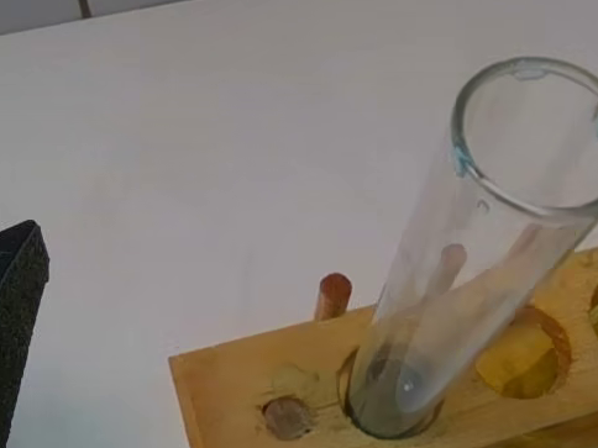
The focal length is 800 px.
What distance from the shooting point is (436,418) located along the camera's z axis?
16.6cm

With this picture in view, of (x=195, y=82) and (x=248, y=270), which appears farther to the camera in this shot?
(x=195, y=82)

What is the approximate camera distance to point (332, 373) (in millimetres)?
168

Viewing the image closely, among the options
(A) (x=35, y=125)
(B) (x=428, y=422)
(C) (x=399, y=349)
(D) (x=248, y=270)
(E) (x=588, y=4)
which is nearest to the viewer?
(C) (x=399, y=349)

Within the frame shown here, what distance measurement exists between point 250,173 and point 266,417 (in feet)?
0.483

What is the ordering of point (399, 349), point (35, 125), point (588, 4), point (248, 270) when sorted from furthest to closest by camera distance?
point (588, 4) > point (35, 125) > point (248, 270) > point (399, 349)

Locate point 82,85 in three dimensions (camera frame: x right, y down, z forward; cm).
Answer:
(-8.5, -5.4, 31.5)

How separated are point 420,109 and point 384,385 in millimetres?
197

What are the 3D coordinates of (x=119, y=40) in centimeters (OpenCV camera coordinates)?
(-7.3, -7.4, 32.7)

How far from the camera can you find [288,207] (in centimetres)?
29.2

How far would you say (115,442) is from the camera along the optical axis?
24.6 cm

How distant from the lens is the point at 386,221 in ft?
0.955

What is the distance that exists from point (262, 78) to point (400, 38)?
6.1 centimetres

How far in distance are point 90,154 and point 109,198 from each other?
0.81 inches

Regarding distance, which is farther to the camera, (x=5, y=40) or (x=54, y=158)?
(x=5, y=40)

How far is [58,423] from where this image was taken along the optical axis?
0.248 m

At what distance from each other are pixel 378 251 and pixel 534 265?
0.198 metres

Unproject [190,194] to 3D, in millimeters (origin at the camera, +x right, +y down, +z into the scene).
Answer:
(-40, -11, 293)

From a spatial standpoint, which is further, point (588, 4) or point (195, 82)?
point (588, 4)

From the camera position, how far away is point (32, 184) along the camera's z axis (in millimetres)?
291

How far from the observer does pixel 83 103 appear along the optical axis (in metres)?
0.311

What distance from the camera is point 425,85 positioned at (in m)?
0.324
